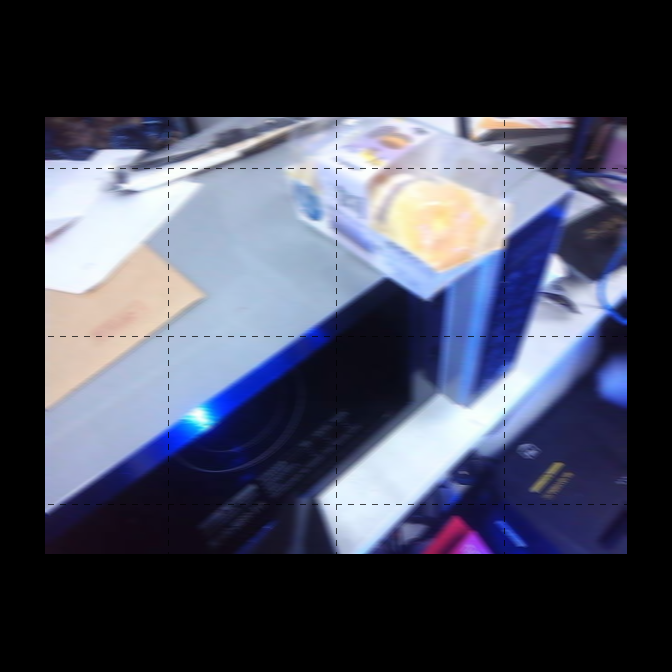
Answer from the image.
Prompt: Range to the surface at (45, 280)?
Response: about 29.9 centimetres

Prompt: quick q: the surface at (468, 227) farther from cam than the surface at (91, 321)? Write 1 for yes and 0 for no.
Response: 0

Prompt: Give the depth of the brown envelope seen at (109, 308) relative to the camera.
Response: about 27.5 centimetres

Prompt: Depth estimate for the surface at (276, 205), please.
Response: about 32.2 centimetres

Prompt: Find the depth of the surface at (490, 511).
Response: about 72.4 centimetres

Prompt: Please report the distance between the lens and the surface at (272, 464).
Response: about 42.3 centimetres

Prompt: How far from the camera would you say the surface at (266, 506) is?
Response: about 40.1 centimetres

